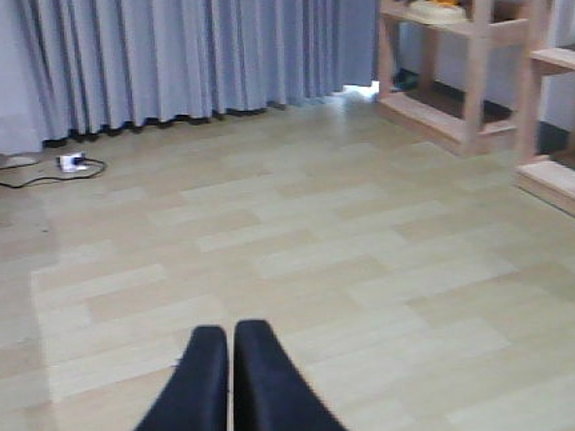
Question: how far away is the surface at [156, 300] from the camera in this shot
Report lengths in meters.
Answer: 1.8

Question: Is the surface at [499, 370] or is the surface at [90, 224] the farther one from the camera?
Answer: surface at [90, 224]

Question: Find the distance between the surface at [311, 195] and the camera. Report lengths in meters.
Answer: 2.3

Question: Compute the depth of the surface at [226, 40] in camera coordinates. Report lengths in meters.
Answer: 3.0

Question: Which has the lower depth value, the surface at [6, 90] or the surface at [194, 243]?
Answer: surface at [194, 243]

